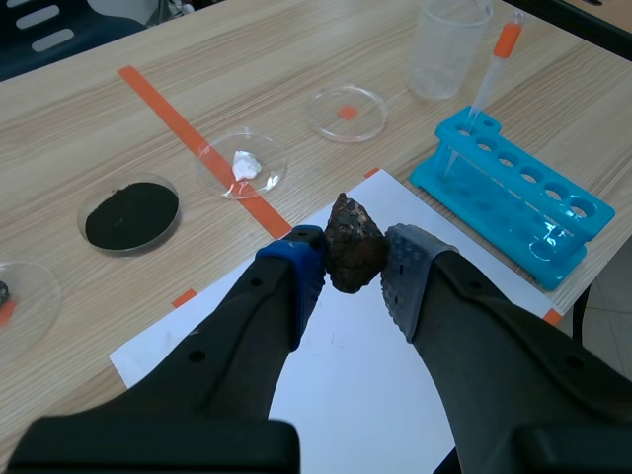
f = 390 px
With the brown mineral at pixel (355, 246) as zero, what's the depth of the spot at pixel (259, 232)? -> The camera's distance to the spot at pixel (259, 232) is greater than its distance to the brown mineral at pixel (355, 246) by 21.7 cm.
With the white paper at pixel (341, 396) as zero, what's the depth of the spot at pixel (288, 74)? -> The camera's distance to the spot at pixel (288, 74) is greater than its distance to the white paper at pixel (341, 396) by 20.4 cm.
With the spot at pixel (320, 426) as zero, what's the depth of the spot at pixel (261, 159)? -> The camera's distance to the spot at pixel (261, 159) is greater than its distance to the spot at pixel (320, 426) by 13.4 cm.
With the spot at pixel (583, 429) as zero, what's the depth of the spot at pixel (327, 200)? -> The camera's distance to the spot at pixel (327, 200) is greater than its distance to the spot at pixel (583, 429) by 32.0 cm.
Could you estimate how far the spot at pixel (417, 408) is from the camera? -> The depth of the spot at pixel (417, 408) is 27.5 cm.
